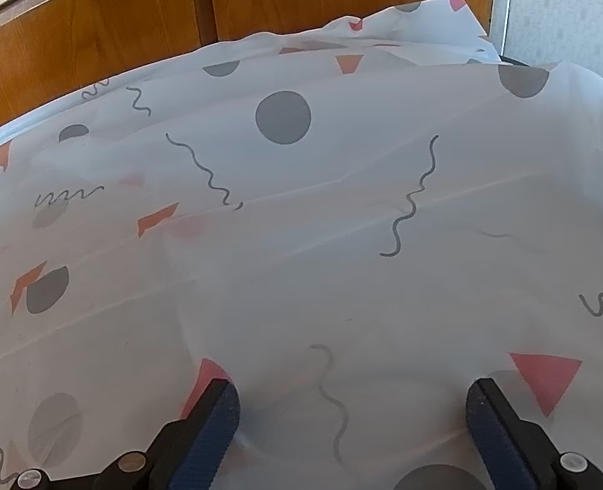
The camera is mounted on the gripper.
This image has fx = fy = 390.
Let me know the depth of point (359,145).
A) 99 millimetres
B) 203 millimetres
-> B
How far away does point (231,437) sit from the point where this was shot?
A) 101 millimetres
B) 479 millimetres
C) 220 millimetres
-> A
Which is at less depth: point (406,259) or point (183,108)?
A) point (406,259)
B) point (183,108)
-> A
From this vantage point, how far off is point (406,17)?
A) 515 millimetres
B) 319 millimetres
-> B
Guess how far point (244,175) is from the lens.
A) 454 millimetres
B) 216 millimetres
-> B
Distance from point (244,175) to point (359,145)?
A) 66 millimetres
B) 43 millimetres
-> A
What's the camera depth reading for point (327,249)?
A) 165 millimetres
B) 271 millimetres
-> A
